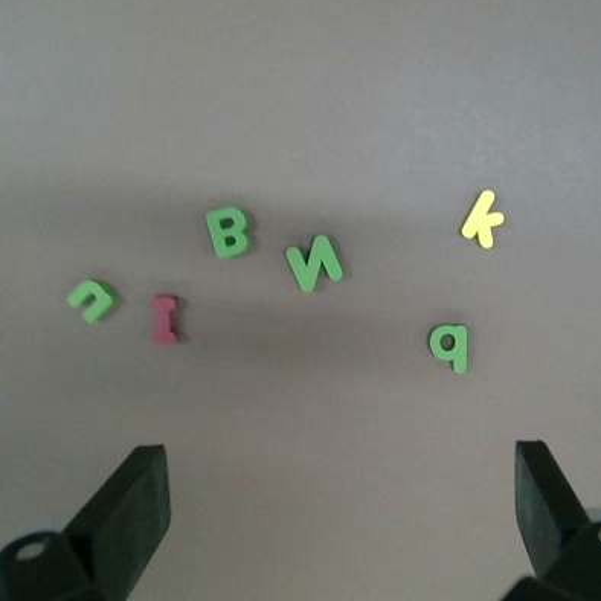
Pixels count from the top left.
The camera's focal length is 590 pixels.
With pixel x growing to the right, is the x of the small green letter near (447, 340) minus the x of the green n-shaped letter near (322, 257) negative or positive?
positive
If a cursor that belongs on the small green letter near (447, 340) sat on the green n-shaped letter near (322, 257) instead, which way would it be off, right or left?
left
